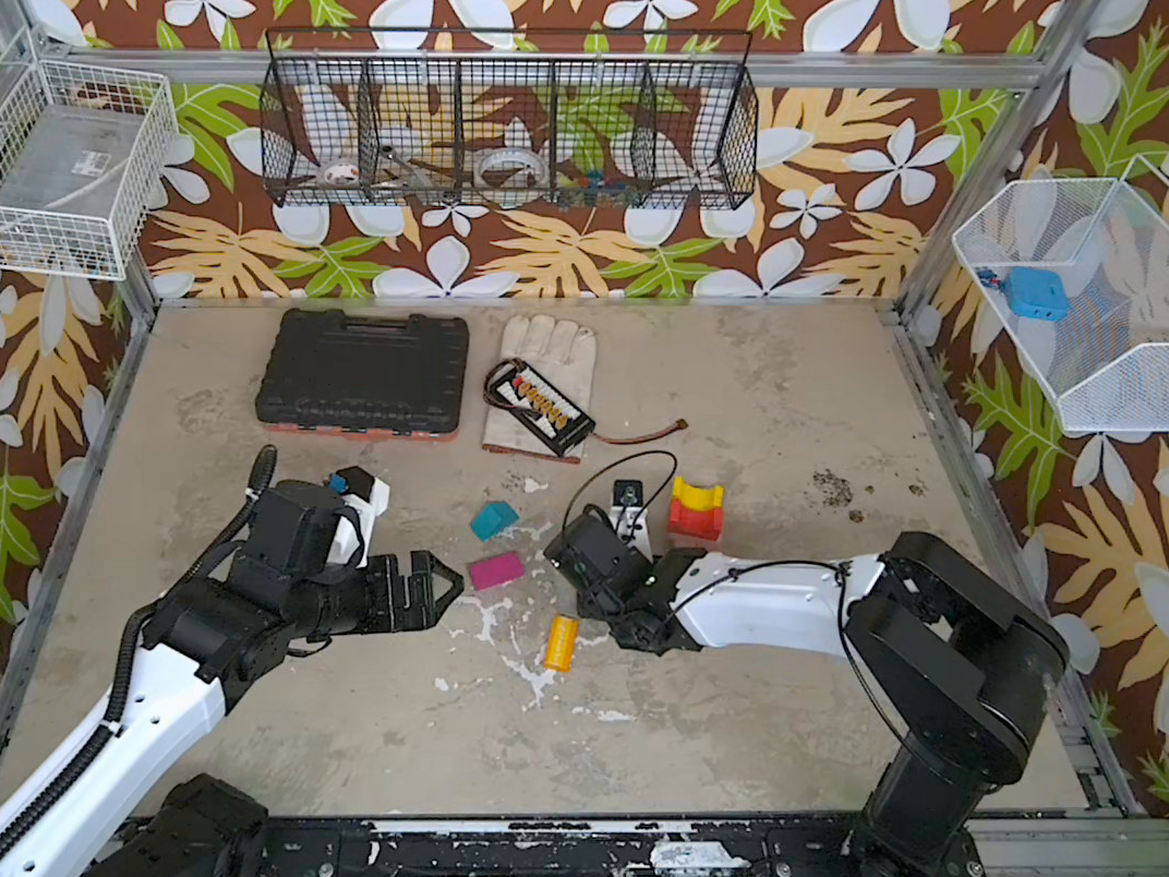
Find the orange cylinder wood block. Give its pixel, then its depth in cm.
(558, 648), 88.1 cm
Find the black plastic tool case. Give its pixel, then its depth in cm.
(324, 371), 109.4 cm
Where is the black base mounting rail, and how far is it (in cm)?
(713, 866), 76.5 cm
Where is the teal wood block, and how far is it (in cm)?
(487, 523), 97.7 cm
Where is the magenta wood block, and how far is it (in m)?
(504, 568), 0.962 m
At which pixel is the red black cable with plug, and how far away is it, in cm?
(682, 423), 108.4 cm
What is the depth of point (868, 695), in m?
0.475
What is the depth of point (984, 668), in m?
0.481
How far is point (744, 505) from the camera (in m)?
1.009
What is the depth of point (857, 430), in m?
1.087
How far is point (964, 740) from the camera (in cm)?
47.4
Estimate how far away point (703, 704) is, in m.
0.859
